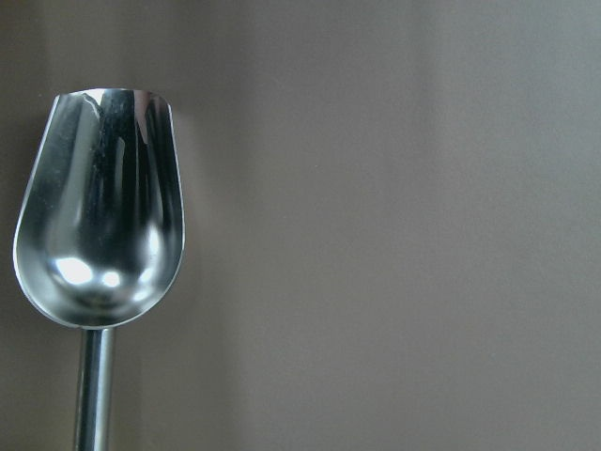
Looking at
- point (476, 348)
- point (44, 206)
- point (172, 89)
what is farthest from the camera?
point (476, 348)

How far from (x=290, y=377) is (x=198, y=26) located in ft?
0.803

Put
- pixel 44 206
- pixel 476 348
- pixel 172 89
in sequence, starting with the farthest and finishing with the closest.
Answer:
pixel 476 348 → pixel 172 89 → pixel 44 206

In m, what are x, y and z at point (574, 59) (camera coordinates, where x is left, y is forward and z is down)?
(-0.183, 0.291, -0.111)

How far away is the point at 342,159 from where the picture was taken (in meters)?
0.293

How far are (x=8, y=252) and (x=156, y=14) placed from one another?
18.6 cm

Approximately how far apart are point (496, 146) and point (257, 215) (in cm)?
16.9

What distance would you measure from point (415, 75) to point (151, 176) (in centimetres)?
18.4

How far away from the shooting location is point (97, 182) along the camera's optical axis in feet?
0.880

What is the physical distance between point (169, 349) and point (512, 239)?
0.819 feet

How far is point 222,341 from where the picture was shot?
30.2 cm

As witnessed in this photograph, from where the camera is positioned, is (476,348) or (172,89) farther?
(476,348)

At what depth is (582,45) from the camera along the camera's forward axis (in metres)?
0.290

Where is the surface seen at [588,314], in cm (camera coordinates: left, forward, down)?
(-20.3, 30.7, 6.4)

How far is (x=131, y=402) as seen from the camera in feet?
0.997

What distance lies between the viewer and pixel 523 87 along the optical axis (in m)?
0.292

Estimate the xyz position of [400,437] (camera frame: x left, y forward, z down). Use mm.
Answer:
(-71, 311, 153)

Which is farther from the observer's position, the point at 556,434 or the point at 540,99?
the point at 556,434

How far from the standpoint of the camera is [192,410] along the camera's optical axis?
30.5 centimetres

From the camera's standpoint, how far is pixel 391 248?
0.299m

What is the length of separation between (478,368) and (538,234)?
10.3 cm

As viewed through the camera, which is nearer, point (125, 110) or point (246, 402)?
point (125, 110)

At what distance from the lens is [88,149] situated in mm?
268
